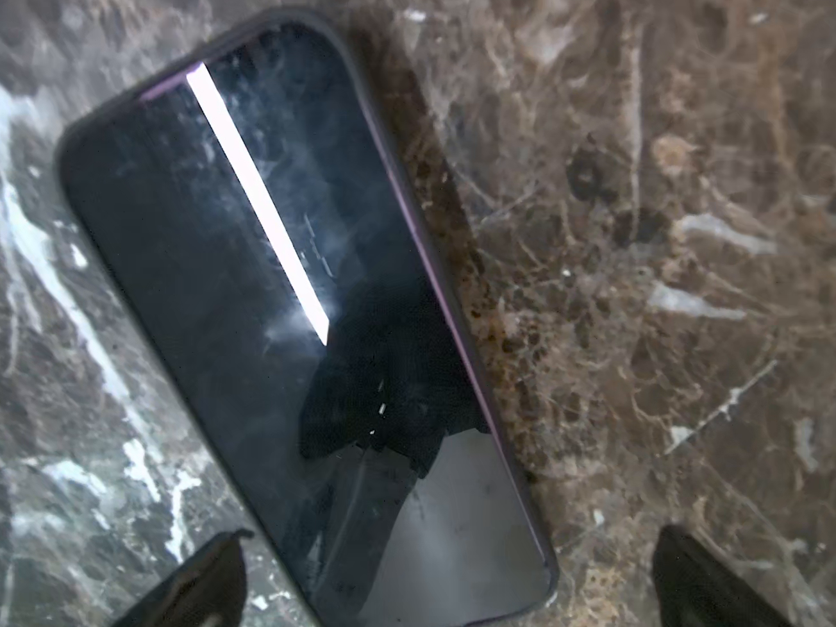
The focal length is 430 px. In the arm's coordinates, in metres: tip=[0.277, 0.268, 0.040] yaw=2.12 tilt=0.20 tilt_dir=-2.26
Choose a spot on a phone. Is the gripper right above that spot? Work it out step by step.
Phone: pixel (233, 179)
Where the gripper would land: (448, 499)
Gap right in the picture ≈ -0.045 m
Gap up in the picture ≈ 0.074 m
Picture right, in the arm's axes = (cos(yaw), sin(yaw)) = (cos(2.12), sin(2.12)) = (-0.522, 0.853)
Picture up, in the arm's axes = (-sin(yaw), cos(yaw)) = (-0.853, -0.522)
Move = gap right × picture right + gap up × picture up = -0.045 × (-0.522, 0.853) + 0.074 × (-0.853, -0.522) = (-0.040, -0.077) m
New position = tip + move = (0.277, 0.268) + (-0.040, -0.077) = (0.237, 0.191) m
Length of the move = √((-0.040)² + (-0.077)²) = 0.087 m
Lined up (within 0.02 m)? 0.087 ≥ 0.02, so no
